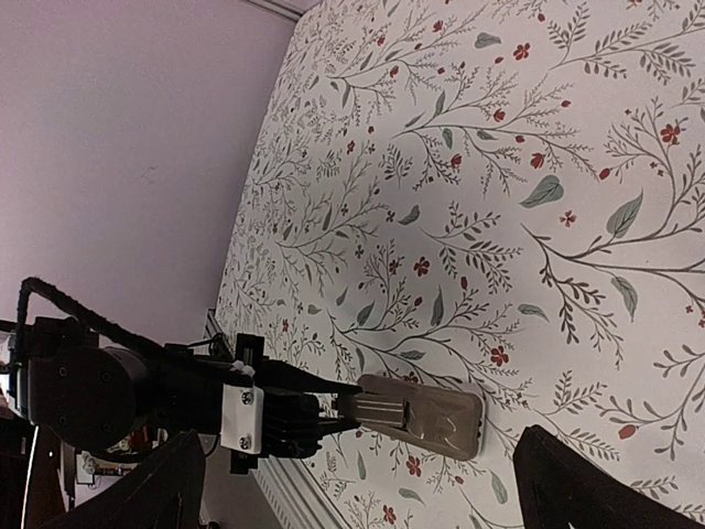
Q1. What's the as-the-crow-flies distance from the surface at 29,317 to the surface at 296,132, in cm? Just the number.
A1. 71.5

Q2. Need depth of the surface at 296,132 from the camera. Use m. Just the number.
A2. 0.581

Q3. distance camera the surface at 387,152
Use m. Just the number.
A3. 0.378

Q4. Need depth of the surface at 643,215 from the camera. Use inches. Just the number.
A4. 6.7

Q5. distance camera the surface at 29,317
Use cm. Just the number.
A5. 61.4

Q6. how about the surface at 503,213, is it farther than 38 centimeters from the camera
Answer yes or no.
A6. no

